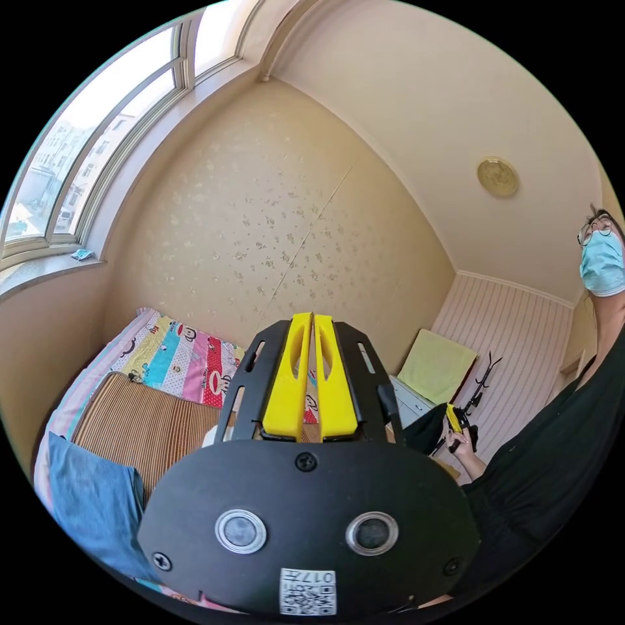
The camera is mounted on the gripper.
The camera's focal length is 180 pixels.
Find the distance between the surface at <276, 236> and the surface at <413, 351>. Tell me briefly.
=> Approximately 2.89m.
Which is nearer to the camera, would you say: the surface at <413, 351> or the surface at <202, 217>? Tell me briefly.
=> The surface at <202, 217>, it seems.
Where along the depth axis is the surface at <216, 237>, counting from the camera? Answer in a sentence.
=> I'd say 1.41m.
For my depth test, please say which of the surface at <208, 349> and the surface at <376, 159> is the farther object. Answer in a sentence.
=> The surface at <376, 159> is more distant.
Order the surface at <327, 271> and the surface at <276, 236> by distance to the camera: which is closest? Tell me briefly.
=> Should be the surface at <276, 236>.
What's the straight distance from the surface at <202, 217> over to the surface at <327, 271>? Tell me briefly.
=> Around 1.39m, point to point.
